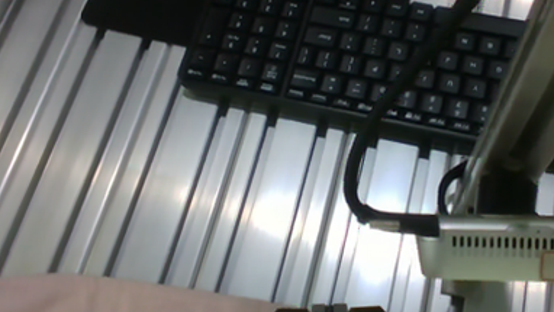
[request] dist the surface at x=299, y=186 to the surface at x=244, y=248? Reply in plain English.
[reply] The distance of the surface at x=299, y=186 from the surface at x=244, y=248 is about 2.4 inches.
[request] distance from camera to the surface at x=395, y=154? Reply in plain English.
[reply] In this image, the depth of the surface at x=395, y=154 is roughly 19.1 inches.
[request] For the log: distance between the surface at x=340, y=267 and the surface at x=153, y=180? Reply in plain English.
[reply] Measured point to point, the surface at x=340, y=267 and the surface at x=153, y=180 are 6.1 inches apart.
[request] What is the distance between the camera and the surface at x=225, y=254? Reply in plain English.
[reply] The camera is separated from the surface at x=225, y=254 by 18.7 inches.
[request] Tell me how far into the scene the surface at x=299, y=186 sits, measured from the camera. Reply in plain English.
[reply] From where the picture was taken, the surface at x=299, y=186 is about 19.1 inches away.
[request] what is distance of the surface at x=340, y=267 to the camera
Reply in plain English.
[reply] The camera's distance to the surface at x=340, y=267 comes out to 18.1 inches.
